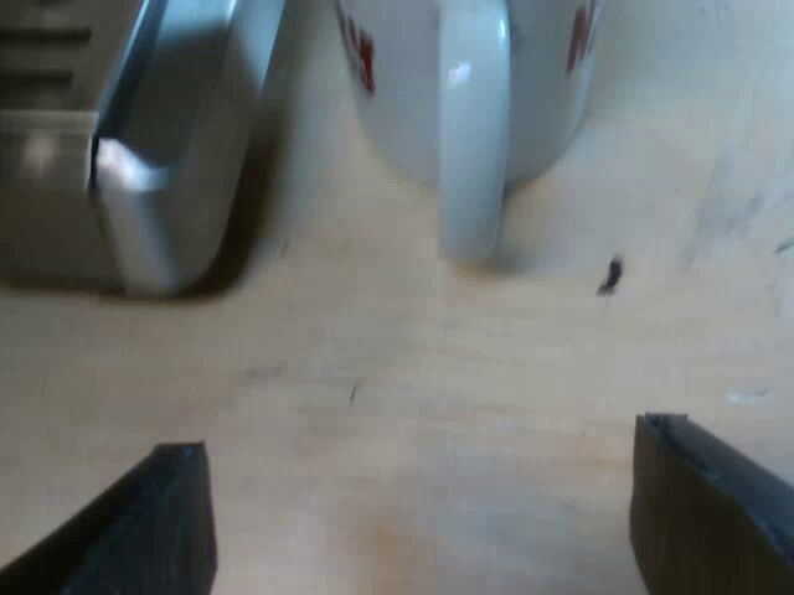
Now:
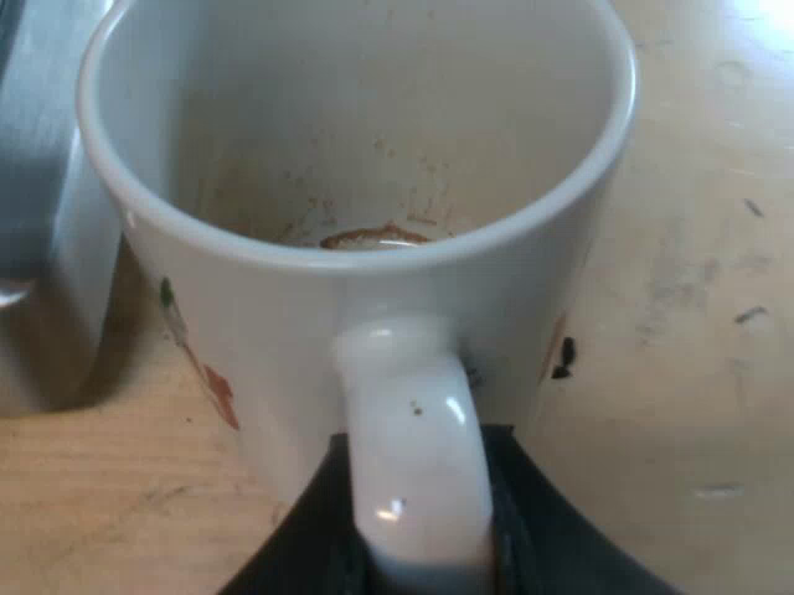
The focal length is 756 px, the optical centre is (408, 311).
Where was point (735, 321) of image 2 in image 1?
[774, 252]
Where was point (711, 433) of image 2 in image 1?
[743, 343]
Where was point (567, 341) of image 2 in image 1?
[615, 263]
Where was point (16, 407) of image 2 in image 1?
[158, 286]
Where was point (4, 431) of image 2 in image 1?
[147, 313]
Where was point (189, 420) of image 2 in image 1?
[288, 312]
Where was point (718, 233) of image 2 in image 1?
[765, 176]
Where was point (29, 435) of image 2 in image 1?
[165, 317]
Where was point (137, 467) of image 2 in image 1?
[246, 345]
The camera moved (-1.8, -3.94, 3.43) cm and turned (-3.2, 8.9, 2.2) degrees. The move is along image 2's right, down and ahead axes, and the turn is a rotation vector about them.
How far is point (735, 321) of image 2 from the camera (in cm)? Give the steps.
In image 1: (774, 252)
Lens distortion: small
Without the rotation = (774, 252) rotated by (3.2, -8.9, -2.2) degrees = (637, 203)
Disparity in y = 203 - 321 = -118 px
Pixels from centre = 203 - 311 = -108 px
Depth = (focal length · move down - pixels from centre · move ahead) / disparity = (756 · (-3.94) - (-108) · 3.43) / (-118) = (-2978.64 - (-370.44)) / (-118) = -2608.2 / (-118) = 22.1 cm
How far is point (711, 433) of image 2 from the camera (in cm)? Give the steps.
In image 1: (743, 343)
Lens distortion: small
Without the rotation = (743, 343) rotated by (3.2, -8.9, -2.2) degrees = (611, 290)
Disparity in y = 290 - 433 = -143 px
Pixels from centre = 290 - 311 = -21 px
Depth = (focal length · move down - pixels from centre · move ahead) / disparity = (756 · (-3.94) - (-21) · 3.43) / (-143) = (-2978.64 - (-72.03)) / (-143) = -2906.61 / (-143) = 20.3 cm
